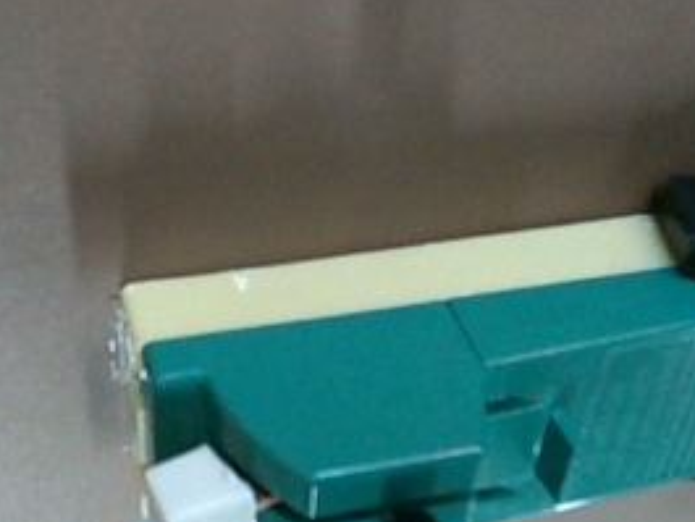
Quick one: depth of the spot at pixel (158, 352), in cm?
16.1 centimetres.
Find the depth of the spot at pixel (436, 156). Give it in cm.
Around 17.7 centimetres.
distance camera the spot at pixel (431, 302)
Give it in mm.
It's roughly 176 millimetres from the lens.
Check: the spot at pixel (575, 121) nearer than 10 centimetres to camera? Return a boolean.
false
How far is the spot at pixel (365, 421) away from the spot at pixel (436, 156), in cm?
Around 4.9 centimetres.
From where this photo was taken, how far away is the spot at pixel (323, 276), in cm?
Maybe 17.8 centimetres.
